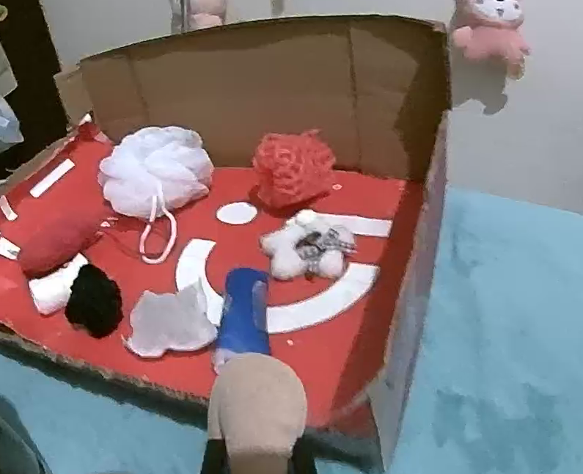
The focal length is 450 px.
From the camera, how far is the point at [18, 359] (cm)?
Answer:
Roughly 25.7 cm.
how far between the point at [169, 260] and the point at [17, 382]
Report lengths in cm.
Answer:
Roughly 13.7 cm.
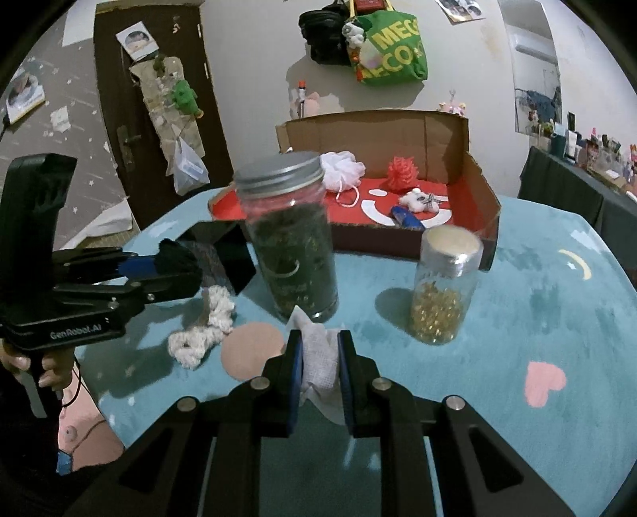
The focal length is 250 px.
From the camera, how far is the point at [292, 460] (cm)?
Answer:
Roughly 11.5 cm.
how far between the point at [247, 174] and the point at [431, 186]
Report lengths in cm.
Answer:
Roughly 37.2 cm.
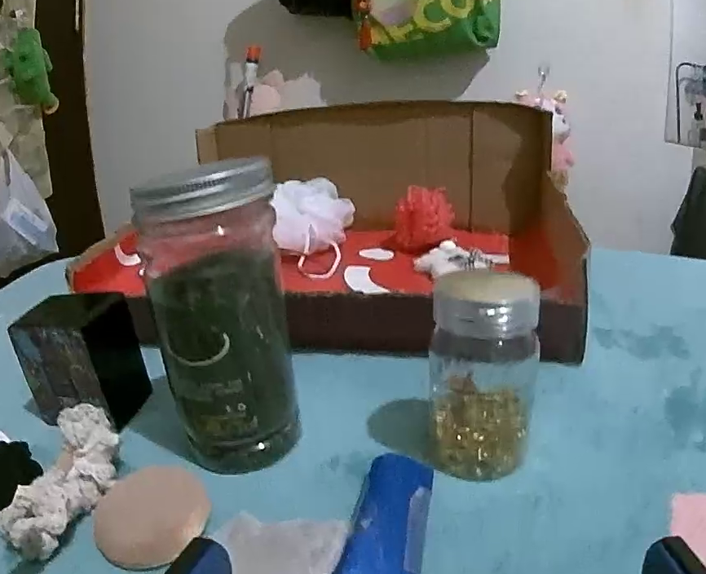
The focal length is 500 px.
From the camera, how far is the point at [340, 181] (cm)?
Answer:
Roughly 52.9 cm.
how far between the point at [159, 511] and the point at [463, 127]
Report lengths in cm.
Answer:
Roughly 42.9 cm.
